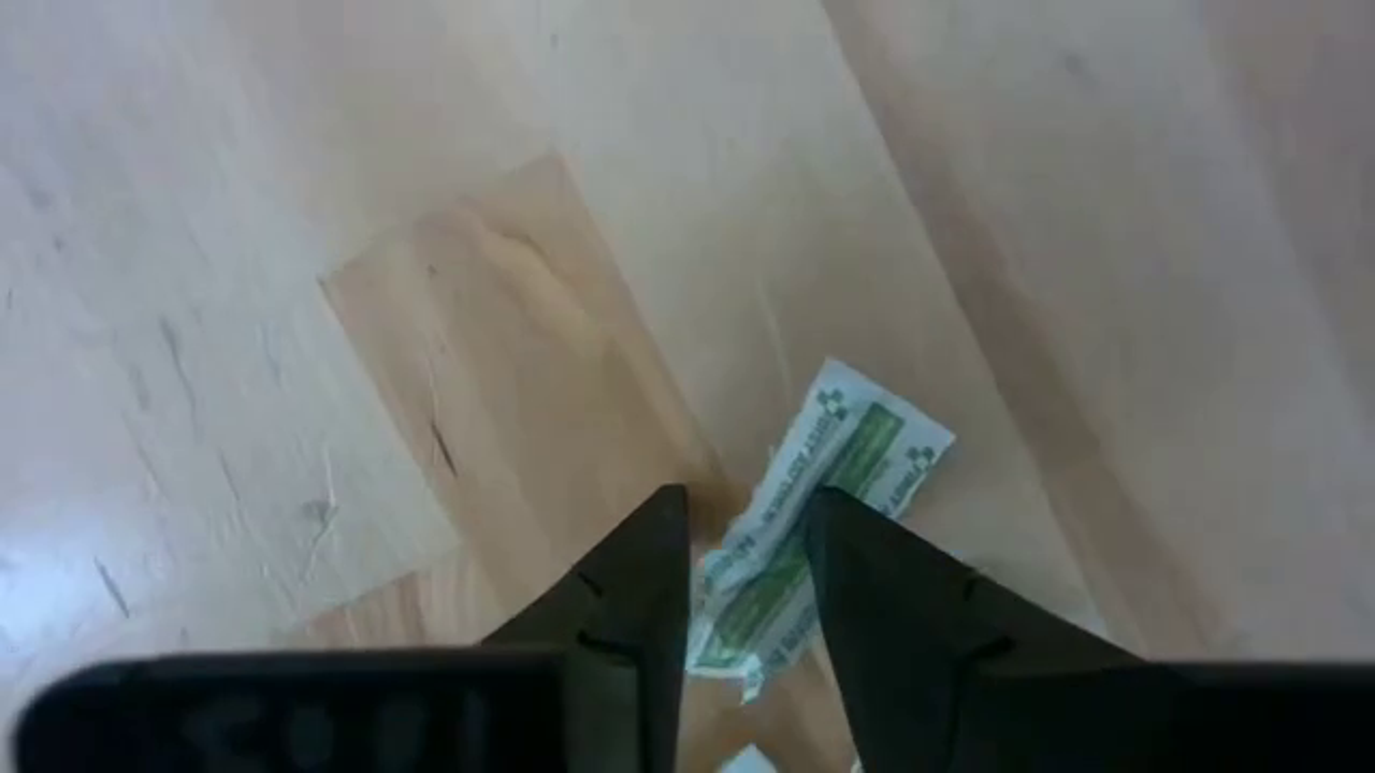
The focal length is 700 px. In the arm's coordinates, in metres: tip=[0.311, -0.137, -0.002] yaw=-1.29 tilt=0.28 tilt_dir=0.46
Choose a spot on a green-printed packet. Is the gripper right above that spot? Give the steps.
Green-printed packet: at (864, 445)
Going straight down, the gripper lands at: (757, 514)
Error right in the picture ≈ 0.014 m
Error up in the picture ≈ 0.013 m
Picture right, in the arm's axes = (cos(yaw), sin(yaw)) = (cos(-1.29), sin(-1.29)) = (0.277, -0.961)
Picture up, in the arm's axes = (-sin(yaw), cos(yaw)) = (0.961, 0.277)
Move = error right · picture right + error up · picture up = 0.014 · (0.277, -0.961) + 0.013 · (0.961, 0.277) = (0.016, -0.010) m
New position = tip + move = (0.311, -0.137) + (0.016, -0.010) = (0.327, -0.147) m
Length of the move = √(0.016² + (-0.010)²) = 0.019 m
Lined up (within 0.02 m)? 0.019 < 0.02, so yes
